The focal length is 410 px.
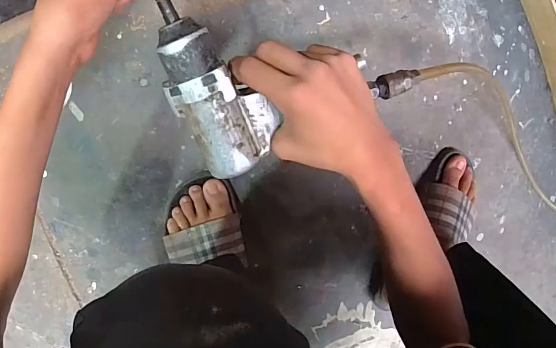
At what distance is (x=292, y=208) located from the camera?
0.593 m

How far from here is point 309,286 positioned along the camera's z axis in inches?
25.22

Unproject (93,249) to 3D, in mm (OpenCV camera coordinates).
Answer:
(-274, 120, 569)

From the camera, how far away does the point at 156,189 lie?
1.841 feet

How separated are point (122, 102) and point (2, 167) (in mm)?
301

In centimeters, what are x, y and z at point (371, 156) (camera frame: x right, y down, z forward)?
(7.4, -1.3, 31.4)

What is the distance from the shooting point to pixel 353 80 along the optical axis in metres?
0.312

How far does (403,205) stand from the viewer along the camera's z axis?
33.3 cm

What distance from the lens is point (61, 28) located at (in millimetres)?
221

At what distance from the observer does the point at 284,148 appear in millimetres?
328

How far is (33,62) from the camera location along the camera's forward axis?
8.66 inches

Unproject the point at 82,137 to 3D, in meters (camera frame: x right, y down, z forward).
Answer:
(-0.271, -0.049, 0.523)

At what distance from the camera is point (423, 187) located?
59.2 cm
